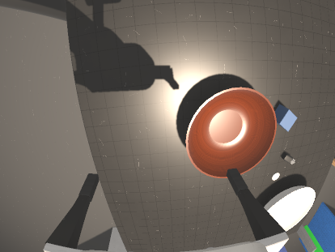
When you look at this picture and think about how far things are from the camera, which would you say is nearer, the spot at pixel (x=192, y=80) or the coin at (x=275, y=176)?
the spot at pixel (x=192, y=80)
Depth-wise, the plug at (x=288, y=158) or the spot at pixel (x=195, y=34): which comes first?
the spot at pixel (x=195, y=34)
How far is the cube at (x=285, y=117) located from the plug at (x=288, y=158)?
11.4 cm
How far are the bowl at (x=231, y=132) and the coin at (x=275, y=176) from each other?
18.1 cm
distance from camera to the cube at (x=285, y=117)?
27.2 cm
